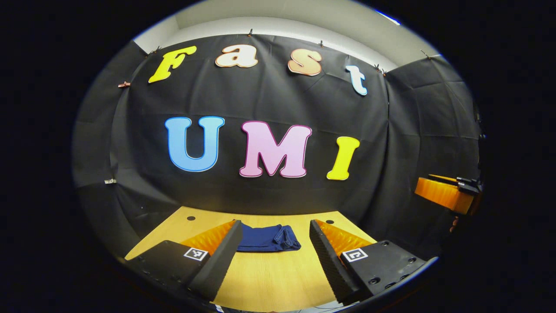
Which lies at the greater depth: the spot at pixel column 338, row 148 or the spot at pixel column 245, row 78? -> the spot at pixel column 338, row 148
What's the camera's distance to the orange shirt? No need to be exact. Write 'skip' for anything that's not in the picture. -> skip
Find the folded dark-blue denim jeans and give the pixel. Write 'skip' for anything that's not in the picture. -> column 268, row 238
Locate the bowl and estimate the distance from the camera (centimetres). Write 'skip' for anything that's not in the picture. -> skip
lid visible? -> no
